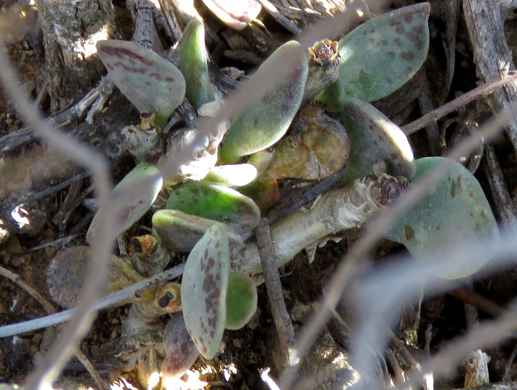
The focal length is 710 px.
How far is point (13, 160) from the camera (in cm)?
18.7
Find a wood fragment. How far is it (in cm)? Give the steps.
Pixel: (275, 294)
Edges: (260, 220), (291, 364)
Span in pixels = sqrt((291 - 260)^2 + (364 - 220)^2) = 147 px
Physical span ≈ 3.6 cm
Distance from the camera = focal length * physical span / span in pixels = 710 * 3.6 / 147 = 17.4 cm
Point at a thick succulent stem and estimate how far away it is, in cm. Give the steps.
Pixel: (322, 220)
Edges: (232, 267), (404, 178)
Span in pixels = sqrt((404 - 232)^2 + (267 - 178)^2) = 194 px
Physical span ≈ 4.8 cm
Distance from the camera = focal length * physical span / span in pixels = 710 * 4.8 / 194 = 17.6 cm
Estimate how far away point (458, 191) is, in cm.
16.9
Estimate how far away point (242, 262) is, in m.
0.18
